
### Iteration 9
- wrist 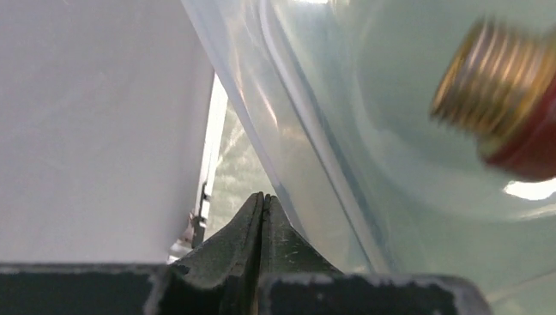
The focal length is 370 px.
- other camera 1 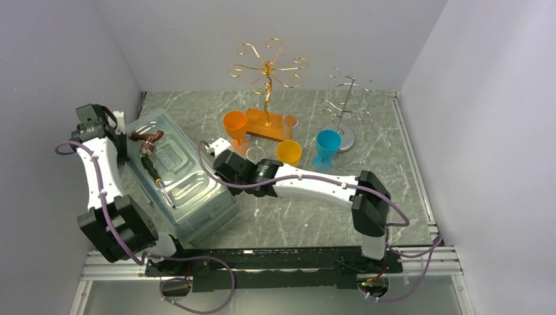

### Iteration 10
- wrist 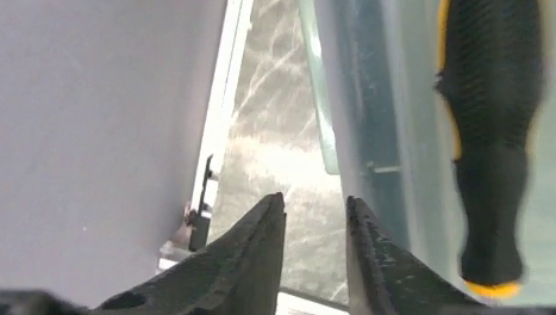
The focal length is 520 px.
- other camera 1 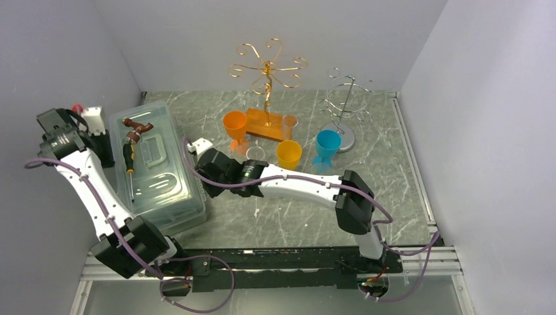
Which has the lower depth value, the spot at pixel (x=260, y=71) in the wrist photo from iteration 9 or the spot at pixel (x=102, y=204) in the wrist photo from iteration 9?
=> It looks like the spot at pixel (x=260, y=71) in the wrist photo from iteration 9 is nearer.
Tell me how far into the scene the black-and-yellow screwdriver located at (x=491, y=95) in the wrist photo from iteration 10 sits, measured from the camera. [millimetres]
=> About 128 mm.
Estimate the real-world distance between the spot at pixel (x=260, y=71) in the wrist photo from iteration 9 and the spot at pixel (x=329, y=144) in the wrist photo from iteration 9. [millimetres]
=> Around 60 mm.
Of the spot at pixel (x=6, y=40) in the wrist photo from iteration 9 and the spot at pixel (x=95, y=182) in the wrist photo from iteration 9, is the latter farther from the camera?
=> Yes
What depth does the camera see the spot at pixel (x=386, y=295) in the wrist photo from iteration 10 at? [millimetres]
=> It's roughly 77 mm from the lens.
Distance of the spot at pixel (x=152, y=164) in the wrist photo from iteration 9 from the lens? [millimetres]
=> I'd estimate 308 mm.
